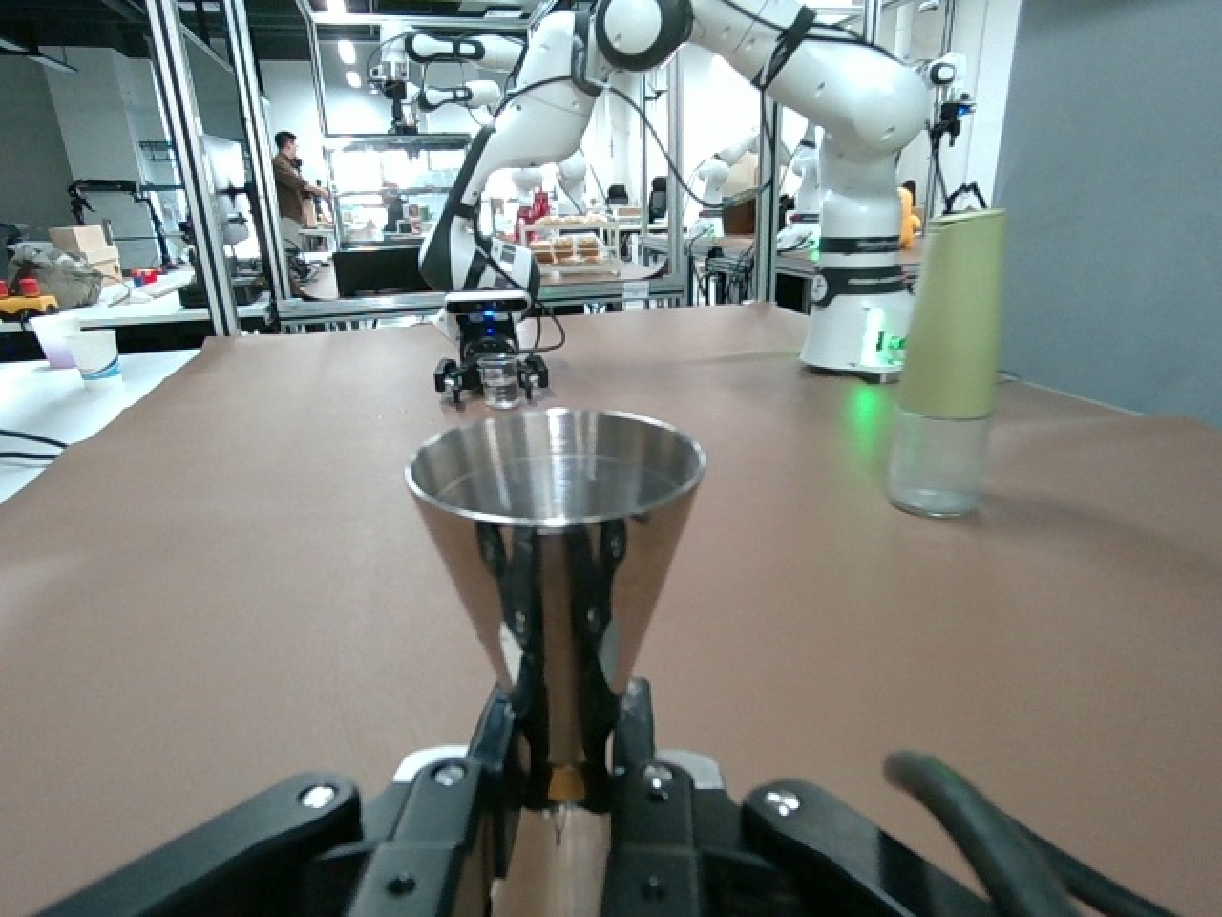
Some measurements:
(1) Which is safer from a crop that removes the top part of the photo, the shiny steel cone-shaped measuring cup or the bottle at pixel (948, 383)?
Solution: the shiny steel cone-shaped measuring cup
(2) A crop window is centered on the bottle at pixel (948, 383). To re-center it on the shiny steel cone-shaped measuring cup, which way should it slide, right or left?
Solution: left
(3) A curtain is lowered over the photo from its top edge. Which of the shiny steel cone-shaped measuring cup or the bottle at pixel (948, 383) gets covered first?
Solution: the bottle
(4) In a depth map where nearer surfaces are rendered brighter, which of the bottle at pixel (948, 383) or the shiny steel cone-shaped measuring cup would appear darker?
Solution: the bottle
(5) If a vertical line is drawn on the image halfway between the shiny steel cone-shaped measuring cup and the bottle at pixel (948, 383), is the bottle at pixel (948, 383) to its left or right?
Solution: right
